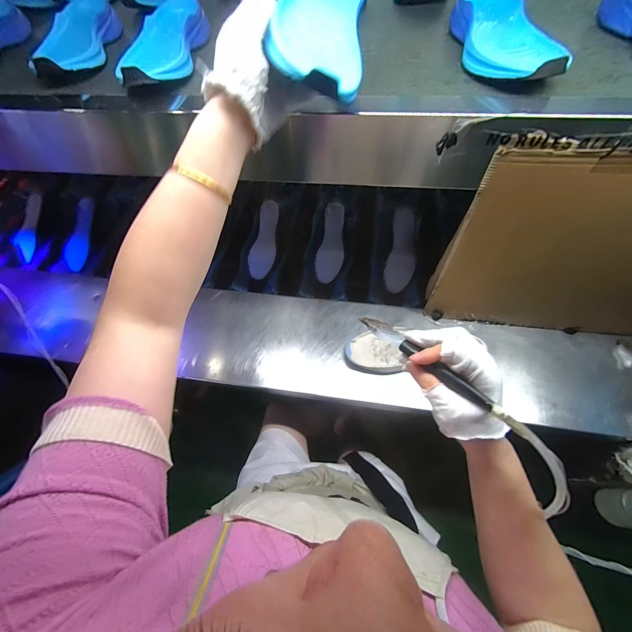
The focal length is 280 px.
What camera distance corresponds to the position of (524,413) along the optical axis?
56.1 centimetres

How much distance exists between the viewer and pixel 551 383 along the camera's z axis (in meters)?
0.583

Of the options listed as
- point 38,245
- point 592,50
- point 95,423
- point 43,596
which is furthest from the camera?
point 38,245

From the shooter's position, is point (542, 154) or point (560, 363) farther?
point (560, 363)

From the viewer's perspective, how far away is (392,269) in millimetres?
763

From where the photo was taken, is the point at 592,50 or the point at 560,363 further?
the point at 560,363

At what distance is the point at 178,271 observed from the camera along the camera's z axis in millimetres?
253

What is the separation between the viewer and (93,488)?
16.4 centimetres

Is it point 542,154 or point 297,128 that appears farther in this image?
point 297,128

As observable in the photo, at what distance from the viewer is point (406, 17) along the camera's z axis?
491 millimetres

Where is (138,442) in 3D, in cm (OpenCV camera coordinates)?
(-12.3, 8.8, 19.5)

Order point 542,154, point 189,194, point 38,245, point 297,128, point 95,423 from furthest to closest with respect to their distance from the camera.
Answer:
point 38,245 > point 297,128 > point 542,154 > point 189,194 > point 95,423

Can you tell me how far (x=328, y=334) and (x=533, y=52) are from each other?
0.533m

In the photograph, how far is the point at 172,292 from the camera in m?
0.253

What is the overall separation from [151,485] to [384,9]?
30.87 inches

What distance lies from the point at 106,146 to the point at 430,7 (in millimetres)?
1006

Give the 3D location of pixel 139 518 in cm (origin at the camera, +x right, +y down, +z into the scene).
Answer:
(-11.3, 13.0, 18.0)

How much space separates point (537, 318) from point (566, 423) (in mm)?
225

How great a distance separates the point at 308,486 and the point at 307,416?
0.418 metres

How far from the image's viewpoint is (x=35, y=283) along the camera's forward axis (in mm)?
822

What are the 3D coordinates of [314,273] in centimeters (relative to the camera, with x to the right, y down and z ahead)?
(-0.5, -11.9, 79.0)

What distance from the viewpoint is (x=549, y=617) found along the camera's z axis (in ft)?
0.853

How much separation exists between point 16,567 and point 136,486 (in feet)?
0.192
